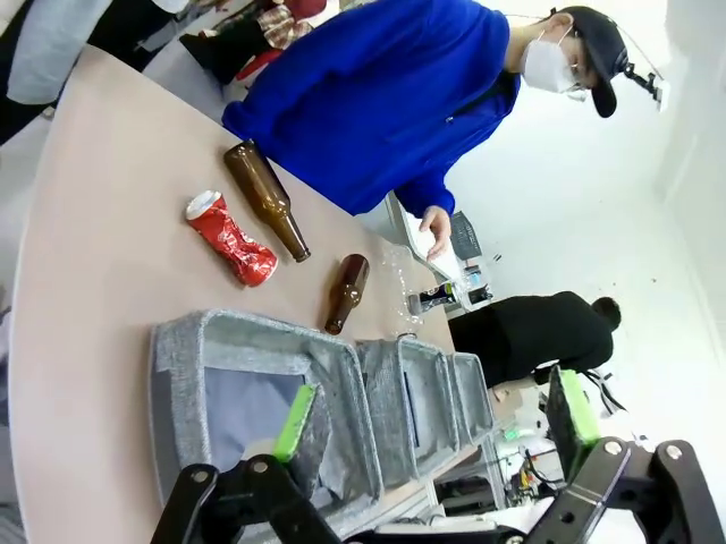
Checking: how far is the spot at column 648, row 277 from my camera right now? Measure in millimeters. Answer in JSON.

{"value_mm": 2836}

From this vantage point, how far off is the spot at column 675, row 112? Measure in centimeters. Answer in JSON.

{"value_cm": 230.4}

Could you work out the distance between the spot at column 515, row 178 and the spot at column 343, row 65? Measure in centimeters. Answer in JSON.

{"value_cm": 251.5}

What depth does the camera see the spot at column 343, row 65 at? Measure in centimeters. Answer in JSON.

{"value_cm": 65.1}

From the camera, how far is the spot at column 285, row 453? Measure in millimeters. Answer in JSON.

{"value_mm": 101}

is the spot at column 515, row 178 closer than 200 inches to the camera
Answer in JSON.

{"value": true}

